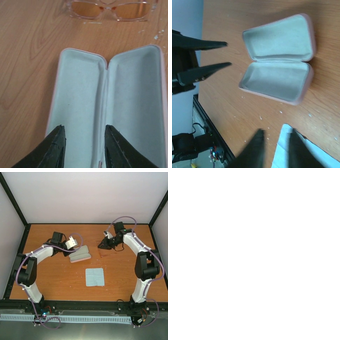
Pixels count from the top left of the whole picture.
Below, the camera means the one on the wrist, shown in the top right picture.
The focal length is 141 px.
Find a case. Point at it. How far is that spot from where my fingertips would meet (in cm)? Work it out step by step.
Where the fingertips would meet: pixel (276, 133), depth ≈ 9.6 cm
Case: pixel (278, 59), depth ≈ 26.4 cm
Forward = object depth − fingertip depth = 26.4 − 9.6 = 16.8 cm
Right of the fingertips ≈ 0.6 cm
Down from the fingertips ≈ -8.1 cm
Straight-line distance = √(forward² + right² + down²) = √(16.8² + 0.6² + (-8.1)²) = 18.7 cm
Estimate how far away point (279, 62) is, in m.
0.27
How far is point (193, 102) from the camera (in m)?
0.75
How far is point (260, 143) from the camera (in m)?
0.07
